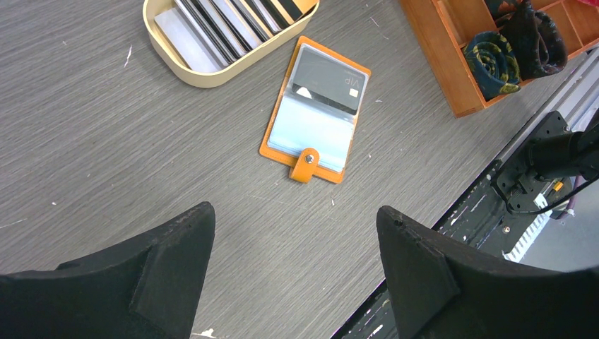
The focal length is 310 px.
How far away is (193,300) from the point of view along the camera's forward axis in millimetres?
118

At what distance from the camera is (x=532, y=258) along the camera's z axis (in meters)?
0.453

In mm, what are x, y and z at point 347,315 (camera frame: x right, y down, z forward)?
(56, 166, 351)

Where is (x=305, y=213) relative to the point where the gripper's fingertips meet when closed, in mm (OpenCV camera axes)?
(10, 30, 201)

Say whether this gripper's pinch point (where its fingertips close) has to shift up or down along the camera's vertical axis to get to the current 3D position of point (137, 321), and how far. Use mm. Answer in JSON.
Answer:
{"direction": "down", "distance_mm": 21}

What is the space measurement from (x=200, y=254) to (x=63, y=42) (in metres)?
0.299

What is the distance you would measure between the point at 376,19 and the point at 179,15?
0.851ft

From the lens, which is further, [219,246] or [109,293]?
[219,246]

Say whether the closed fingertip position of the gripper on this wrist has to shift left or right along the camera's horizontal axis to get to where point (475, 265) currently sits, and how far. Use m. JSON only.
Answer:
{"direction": "right", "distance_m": 0.043}

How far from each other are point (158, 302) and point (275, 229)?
25.0 cm

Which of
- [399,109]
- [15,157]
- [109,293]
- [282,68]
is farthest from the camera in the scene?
[399,109]

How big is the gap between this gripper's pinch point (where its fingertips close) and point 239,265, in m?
0.198

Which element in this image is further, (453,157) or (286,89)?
(453,157)

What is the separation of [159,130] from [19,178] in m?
0.124

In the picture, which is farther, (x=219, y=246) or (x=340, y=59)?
(x=340, y=59)

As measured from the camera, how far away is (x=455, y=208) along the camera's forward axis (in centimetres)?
42.3

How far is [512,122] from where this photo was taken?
18.91 inches

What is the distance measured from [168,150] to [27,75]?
0.140 metres

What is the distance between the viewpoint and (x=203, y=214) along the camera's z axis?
0.424ft

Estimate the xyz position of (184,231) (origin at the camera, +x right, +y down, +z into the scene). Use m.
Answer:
(-0.041, 0.021, 0.109)

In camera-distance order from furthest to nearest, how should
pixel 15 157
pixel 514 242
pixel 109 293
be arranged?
pixel 514 242 → pixel 15 157 → pixel 109 293

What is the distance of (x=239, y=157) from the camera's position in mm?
334

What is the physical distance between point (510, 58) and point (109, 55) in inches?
19.52

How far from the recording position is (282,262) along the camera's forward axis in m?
0.335

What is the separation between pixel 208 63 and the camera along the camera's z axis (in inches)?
12.49

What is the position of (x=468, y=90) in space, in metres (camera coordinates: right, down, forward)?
(0.226, -0.108, 0.404)

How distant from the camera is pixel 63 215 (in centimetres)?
27.6
